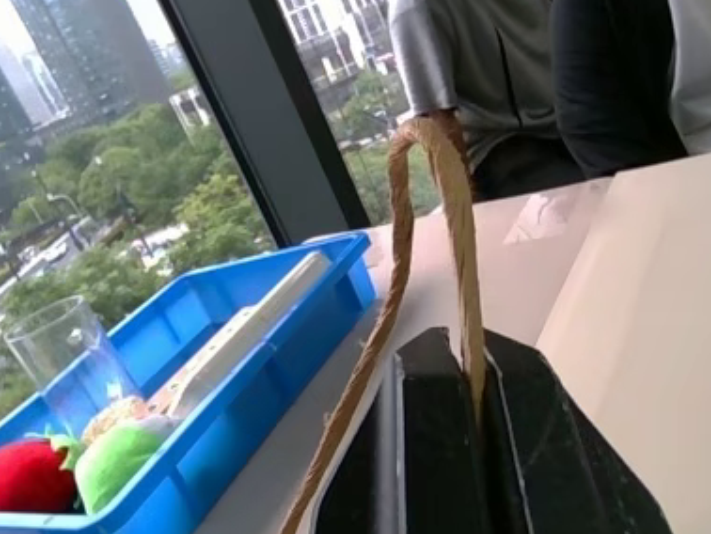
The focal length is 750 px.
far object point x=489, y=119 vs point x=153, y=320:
Point x=489, y=119.
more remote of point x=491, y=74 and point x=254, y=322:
Point x=491, y=74.
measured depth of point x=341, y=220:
49.0 inches.
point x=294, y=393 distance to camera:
20.3 inches.
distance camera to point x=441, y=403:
2.8 inches.
